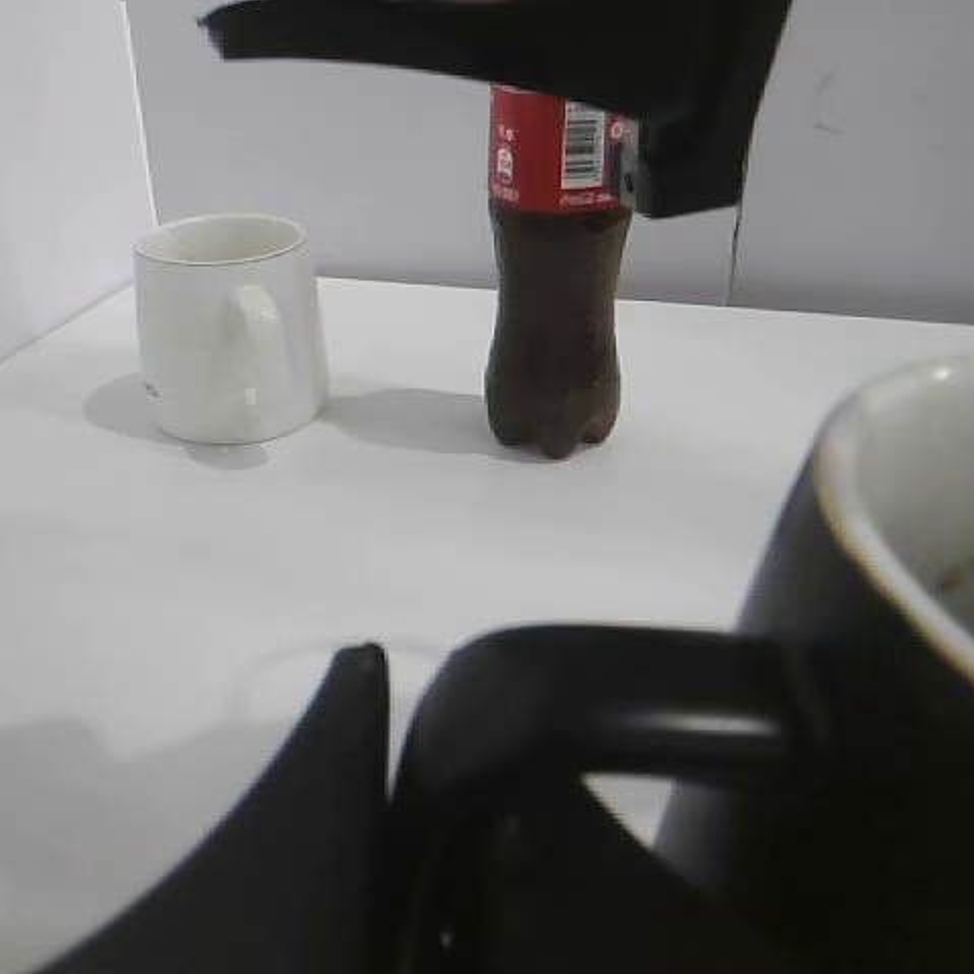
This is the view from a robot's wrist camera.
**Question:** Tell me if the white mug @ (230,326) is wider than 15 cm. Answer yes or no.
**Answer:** No.

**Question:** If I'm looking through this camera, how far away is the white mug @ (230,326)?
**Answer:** Roughly 0.444 m.

